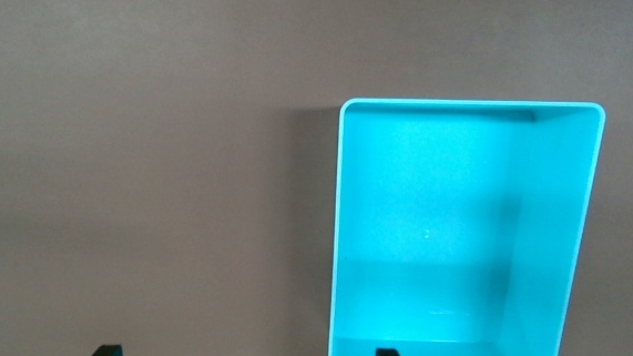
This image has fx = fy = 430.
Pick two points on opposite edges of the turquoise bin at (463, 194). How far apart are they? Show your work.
Real size ≈ 24.8 cm
Opposite edges: (334, 243), (577, 254)
Size in the image = √((577 − 334)² + (254 − 243)²) = 243 px
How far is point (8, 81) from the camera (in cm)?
50.9
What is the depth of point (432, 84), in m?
0.49
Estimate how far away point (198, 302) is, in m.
0.56
